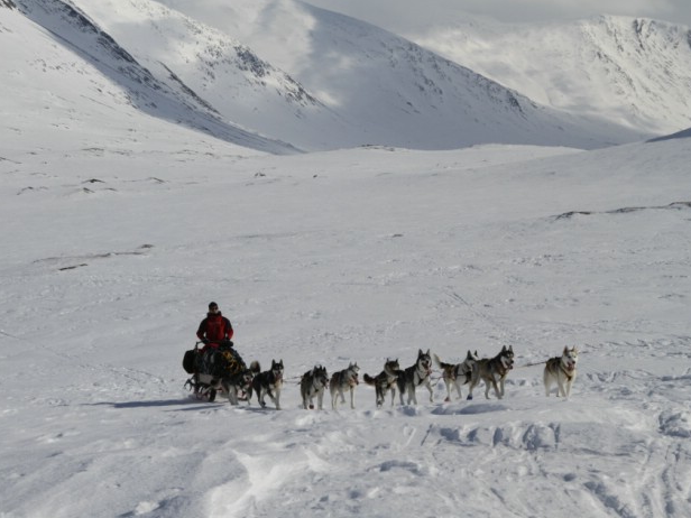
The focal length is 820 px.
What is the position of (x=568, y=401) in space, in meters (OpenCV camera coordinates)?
(2.88, 1.85, 10.64)

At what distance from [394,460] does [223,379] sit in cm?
543

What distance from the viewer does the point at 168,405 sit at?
13.3 meters

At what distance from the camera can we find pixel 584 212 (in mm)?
34257

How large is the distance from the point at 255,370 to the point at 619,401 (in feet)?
18.0

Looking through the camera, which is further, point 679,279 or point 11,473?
point 679,279

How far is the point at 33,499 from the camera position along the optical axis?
7.61 meters

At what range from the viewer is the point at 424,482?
25.8 ft

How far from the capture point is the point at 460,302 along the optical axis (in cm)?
2192

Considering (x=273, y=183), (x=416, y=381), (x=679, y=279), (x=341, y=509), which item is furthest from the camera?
(x=273, y=183)

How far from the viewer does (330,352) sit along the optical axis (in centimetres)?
1756

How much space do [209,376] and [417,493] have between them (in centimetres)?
671

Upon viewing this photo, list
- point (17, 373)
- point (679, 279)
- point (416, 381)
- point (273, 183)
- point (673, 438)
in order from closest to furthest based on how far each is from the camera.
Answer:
point (673, 438) → point (416, 381) → point (17, 373) → point (679, 279) → point (273, 183)

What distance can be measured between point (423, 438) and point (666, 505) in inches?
111

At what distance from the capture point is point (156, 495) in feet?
25.1

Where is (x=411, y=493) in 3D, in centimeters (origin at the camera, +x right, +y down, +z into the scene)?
(61, 217, 757)

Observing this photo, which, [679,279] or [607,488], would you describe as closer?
[607,488]

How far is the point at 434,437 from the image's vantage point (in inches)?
369

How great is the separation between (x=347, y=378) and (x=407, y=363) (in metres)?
4.07

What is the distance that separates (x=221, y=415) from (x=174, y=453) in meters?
2.67

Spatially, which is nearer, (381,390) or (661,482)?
(661,482)

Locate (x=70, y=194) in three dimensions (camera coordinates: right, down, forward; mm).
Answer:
(-17614, -4122, 52245)

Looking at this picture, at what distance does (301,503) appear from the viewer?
7.51 metres
